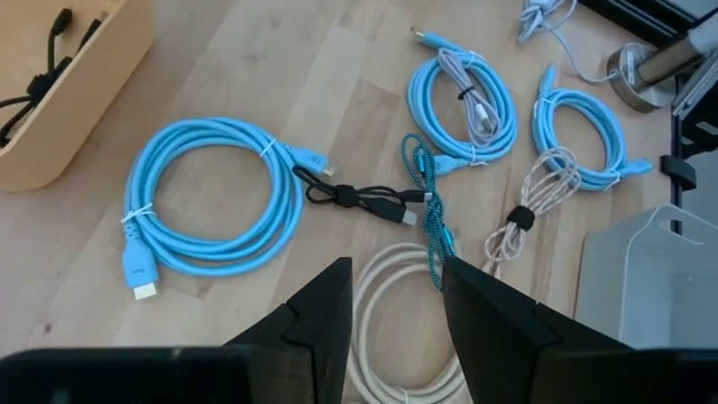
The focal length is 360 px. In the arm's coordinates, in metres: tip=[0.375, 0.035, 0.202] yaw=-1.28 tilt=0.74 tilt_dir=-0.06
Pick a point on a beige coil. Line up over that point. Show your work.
Beige coil: pixel (392, 338)
Where the gripper would land: (298, 309)
Offset right in the picture ~ 0.081 m
Offset up in the picture ~ -0.022 m
Picture right, in the arm's axes = (cos(yaw), sin(yaw)) = (cos(-1.28), sin(-1.28)) = (0.287, -0.958)
Picture up, in the arm's axes = (-sin(yaw), cos(yaw)) = (0.958, 0.287)
Move = offset right * picture right + offset up * picture up = 0.081 * (0.287, -0.958) + (-0.022) * (0.958, 0.287) = (0.002, -0.084) m
New position = tip + move = (0.375, 0.035) + (0.002, -0.084) = (0.377, -0.049) m
Distance to move = sqrt(0.002**2 + (-0.084)**2) = 0.084 m
Lined up to begin with (within 0.02 m)? 0.084 >= 0.02, so no
